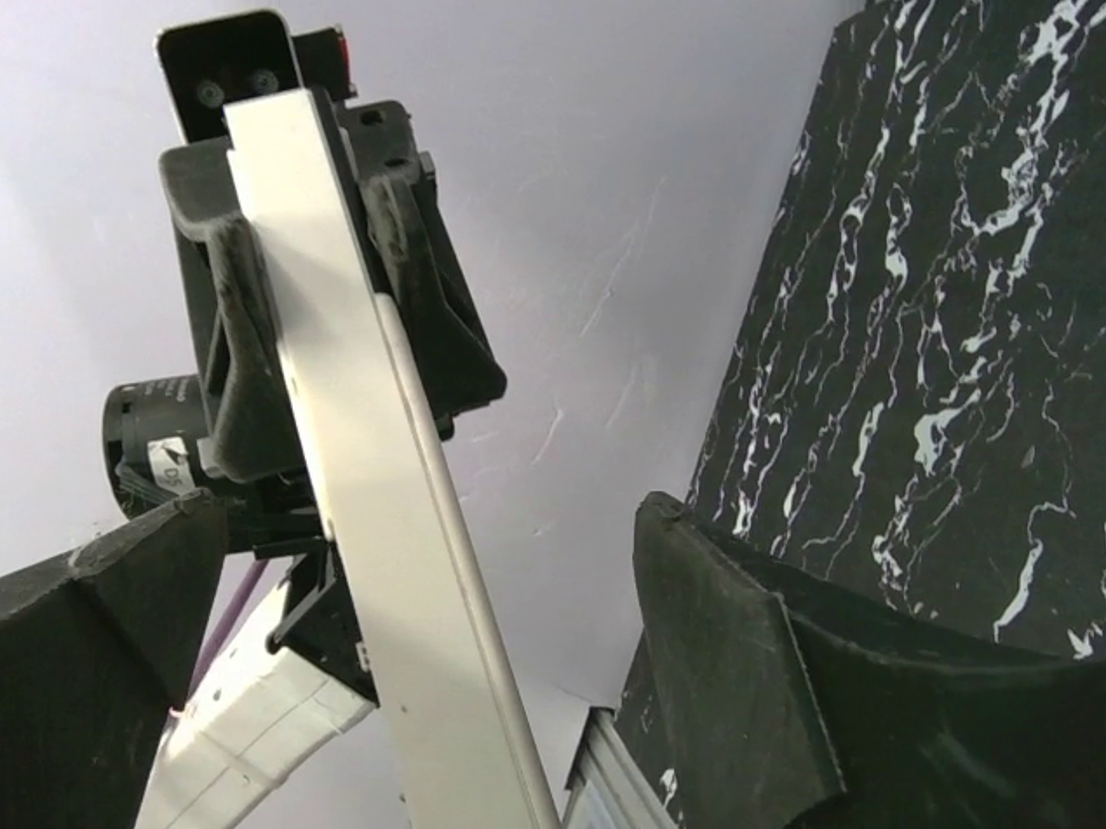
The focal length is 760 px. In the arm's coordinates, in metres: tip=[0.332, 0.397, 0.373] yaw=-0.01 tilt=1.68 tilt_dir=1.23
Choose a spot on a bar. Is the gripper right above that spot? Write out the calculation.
Bar: at (335, 342)
Going straight down, the gripper lands: right of the picture
Gap right in the picture ≈ 0.027 m, ignoring height (the point only appears left of the landing spot because of the viewpoint)
Gap up in the picture ≈ 0.004 m
Picture right, in the arm's axes = (cos(yaw), sin(yaw)) = (cos(-0.01), sin(-0.01)) = (1.000, -0.010)
Picture up, in the arm's axes = (-sin(yaw), cos(yaw)) = (0.010, 1.000)
Move = gap right × picture right + gap up × picture up = 0.027 × (1.000, -0.010) + 0.004 × (0.010, 1.000) = (0.027, 0.004) m
Target = tip + move = (0.332, 0.397) + (0.027, 0.004) = (0.359, 0.401) m
Distance to move = √(0.027² + 0.004²) = 0.027 m
Lined up (within 0.02 m)? 0.027 ≥ 0.02, so no
